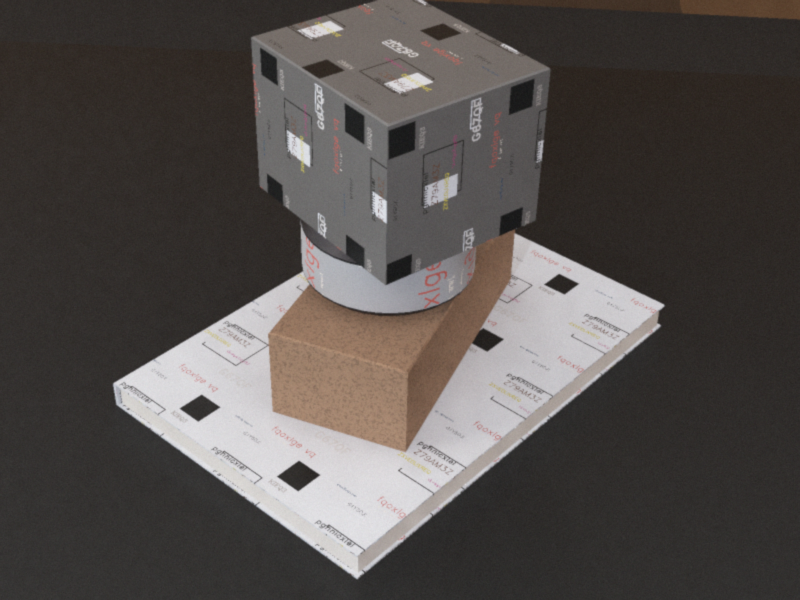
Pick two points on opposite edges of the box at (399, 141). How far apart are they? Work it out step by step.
Actual size: about 13.6 cm
Edges: (258, 149), (543, 133)
Size in pixels = sqrt((543 - 258)^2 + (149 - 133)^2) = 285 px
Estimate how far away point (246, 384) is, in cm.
61.6
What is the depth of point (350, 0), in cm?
275.3
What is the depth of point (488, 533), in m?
0.559
